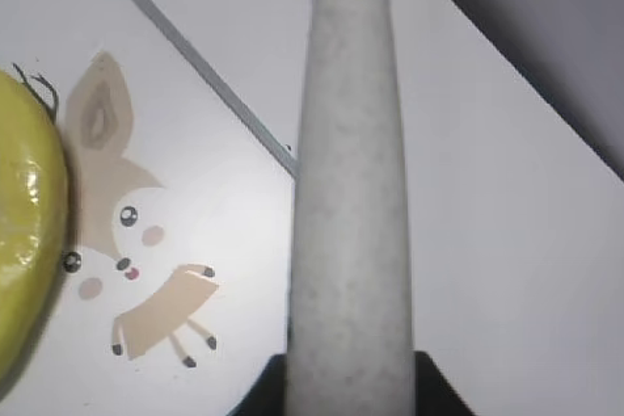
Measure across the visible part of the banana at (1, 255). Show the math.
True size ≈ 15.7 cm
Endpoints: (1, 71), (1, 379)
Apparent size = 379 - 71 = 308 px
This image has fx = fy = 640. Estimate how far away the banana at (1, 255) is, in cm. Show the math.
Depth = focal length × true size / apparent size = 640 × 15.7 / 308 = 32.6 cm
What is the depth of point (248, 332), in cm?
34.9
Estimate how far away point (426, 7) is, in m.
0.37
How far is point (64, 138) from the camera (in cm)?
35.6
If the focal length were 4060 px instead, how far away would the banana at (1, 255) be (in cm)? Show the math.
Depth = focal length × true size / apparent size = 4060 × 15.7 / 308 = 207.0 cm
